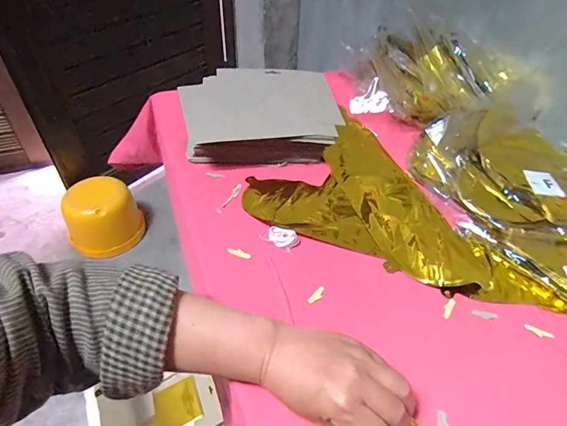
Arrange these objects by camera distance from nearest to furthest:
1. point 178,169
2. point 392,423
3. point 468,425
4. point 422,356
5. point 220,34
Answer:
point 392,423, point 468,425, point 422,356, point 178,169, point 220,34

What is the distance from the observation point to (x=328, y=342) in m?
0.302

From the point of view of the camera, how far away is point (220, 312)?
319 mm

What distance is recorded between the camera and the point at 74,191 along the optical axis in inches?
51.82

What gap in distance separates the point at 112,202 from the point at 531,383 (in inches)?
51.17

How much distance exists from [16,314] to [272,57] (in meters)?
1.251

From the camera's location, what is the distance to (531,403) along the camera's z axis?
0.343m

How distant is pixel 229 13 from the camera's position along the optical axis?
1471 millimetres

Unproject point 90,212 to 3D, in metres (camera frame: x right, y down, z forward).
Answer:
(-0.661, -0.001, 1.283)

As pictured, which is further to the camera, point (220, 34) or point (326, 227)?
point (220, 34)

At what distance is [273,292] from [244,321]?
3.62 inches

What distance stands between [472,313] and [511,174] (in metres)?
0.229

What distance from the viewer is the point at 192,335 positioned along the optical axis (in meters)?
0.306

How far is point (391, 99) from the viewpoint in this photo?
643mm

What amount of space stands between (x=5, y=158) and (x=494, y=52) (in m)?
1.965

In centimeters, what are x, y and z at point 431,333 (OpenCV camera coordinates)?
(15.3, 12.4, 38.7)

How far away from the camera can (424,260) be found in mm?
442

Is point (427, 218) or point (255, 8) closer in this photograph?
point (427, 218)

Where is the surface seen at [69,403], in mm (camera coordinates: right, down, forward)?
(-578, 513, 1013)

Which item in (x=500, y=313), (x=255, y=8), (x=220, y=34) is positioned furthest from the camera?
(x=220, y=34)

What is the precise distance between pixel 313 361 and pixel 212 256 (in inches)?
7.41

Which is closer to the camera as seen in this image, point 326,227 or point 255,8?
point 326,227

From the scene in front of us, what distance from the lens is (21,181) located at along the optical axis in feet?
5.326
